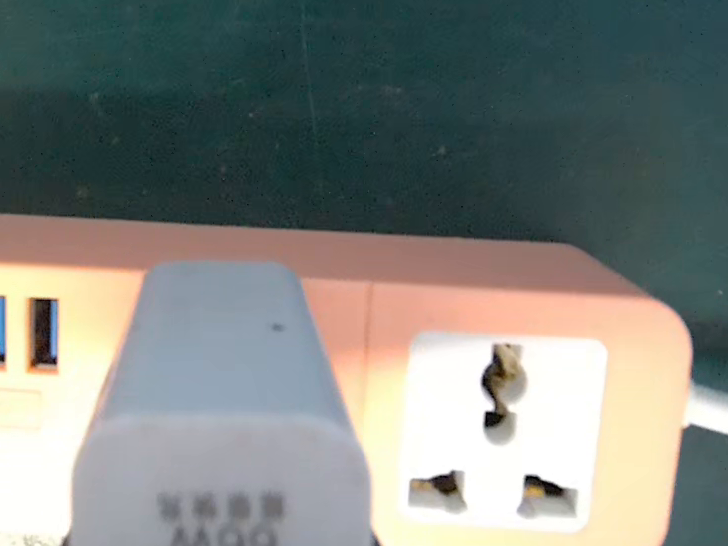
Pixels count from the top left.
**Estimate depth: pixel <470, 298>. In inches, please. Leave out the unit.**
4.9

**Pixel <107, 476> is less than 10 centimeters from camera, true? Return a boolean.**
true

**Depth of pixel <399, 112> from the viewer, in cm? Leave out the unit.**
14.3

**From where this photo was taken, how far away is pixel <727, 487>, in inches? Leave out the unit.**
7.0

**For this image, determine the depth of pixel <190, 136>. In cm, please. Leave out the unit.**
13.5

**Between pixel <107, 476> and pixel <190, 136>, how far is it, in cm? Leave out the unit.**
8.4

